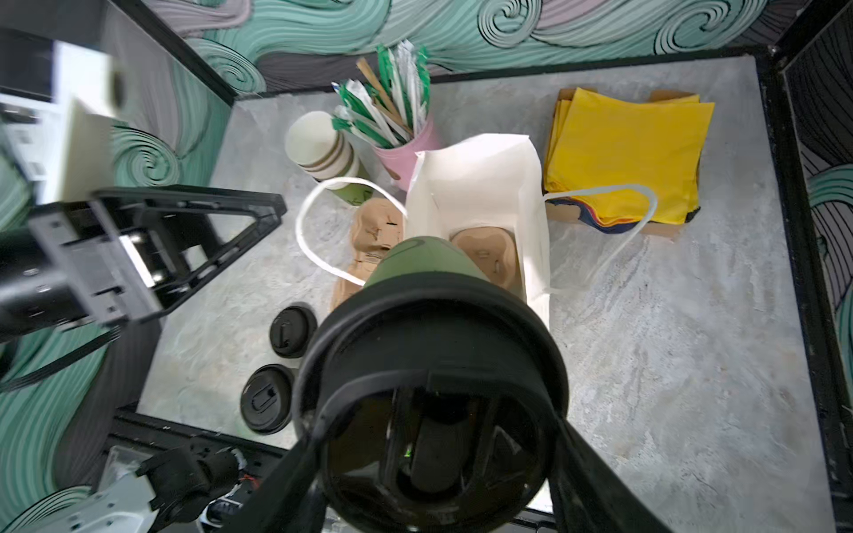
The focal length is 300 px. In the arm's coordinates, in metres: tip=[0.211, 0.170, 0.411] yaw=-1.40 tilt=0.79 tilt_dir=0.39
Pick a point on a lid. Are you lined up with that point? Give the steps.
Lid: pixel (265, 398)
Spot straight below the gripper: (435, 433)
Gap right in the picture: about -0.309 m
Gap up in the picture: about -0.025 m, ignoring height (the point only appears above the landing spot because of the viewpoint)
Picture right, in the arm's axes = (cos(yaw), sin(yaw)) = (cos(-1.40), sin(-1.40)) = (0.170, -0.985)
Picture up, in the arm's axes = (-sin(yaw), cos(yaw)) = (0.985, 0.170)
Move = gap right * picture right + gap up * picture up = -0.309 * (0.170, -0.985) + (-0.025) * (0.985, 0.170) = (-0.077, 0.300) m
Target = tip + move = (0.211, 0.170) + (-0.077, 0.300) = (0.134, 0.470) m
Length of the move = sqrt((-0.077)^2 + 0.300^2) = 0.310 m
Lined up (within 0.02 m)? 0.310 >= 0.02, so no
